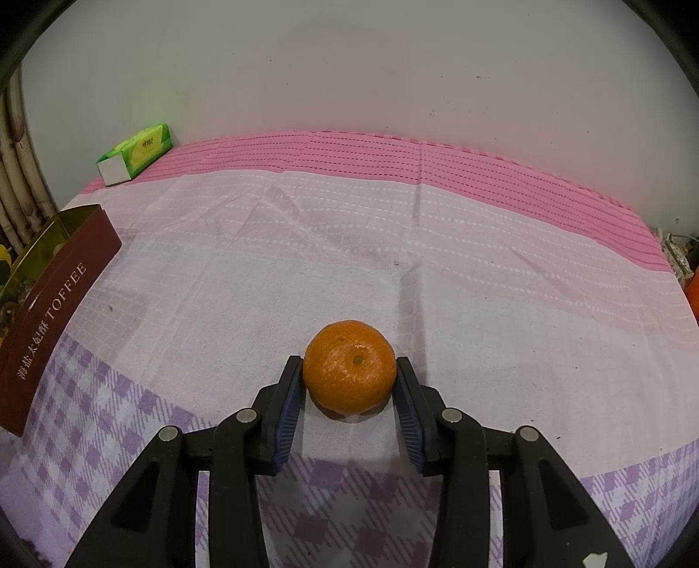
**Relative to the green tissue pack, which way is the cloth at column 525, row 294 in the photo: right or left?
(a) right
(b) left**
(a)

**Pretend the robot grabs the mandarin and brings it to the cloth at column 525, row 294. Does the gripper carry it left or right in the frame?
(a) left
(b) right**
(b)

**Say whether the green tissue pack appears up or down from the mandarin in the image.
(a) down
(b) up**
(b)

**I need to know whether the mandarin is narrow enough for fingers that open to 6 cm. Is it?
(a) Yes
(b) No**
(a)

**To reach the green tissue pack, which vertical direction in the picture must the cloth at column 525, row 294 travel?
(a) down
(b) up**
(b)

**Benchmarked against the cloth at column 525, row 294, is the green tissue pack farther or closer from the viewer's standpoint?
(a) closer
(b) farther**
(b)

